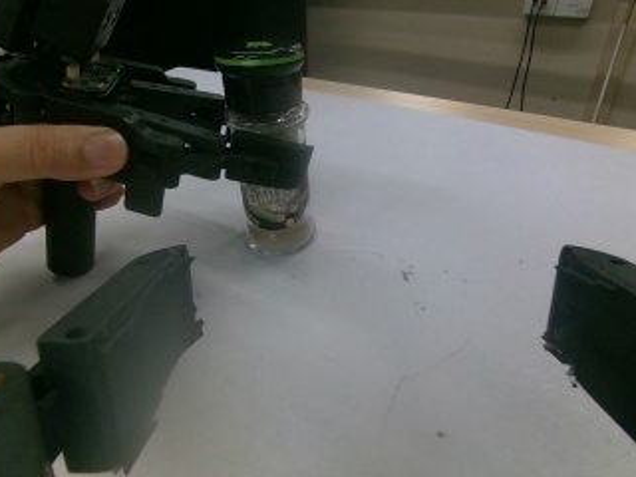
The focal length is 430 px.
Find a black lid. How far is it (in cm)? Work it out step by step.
Position in the image: (259, 64)
Edge pixels: (223, 77), (301, 77)
Apparent span = 301 − 223 = 78 px
Real span ≈ 3.5 cm
Distance from the camera = focal length × real span / apparent span = 430 × 3.5 / 78 = 19.3 cm
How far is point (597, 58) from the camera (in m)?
1.23
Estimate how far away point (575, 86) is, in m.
1.29
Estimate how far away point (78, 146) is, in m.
0.16
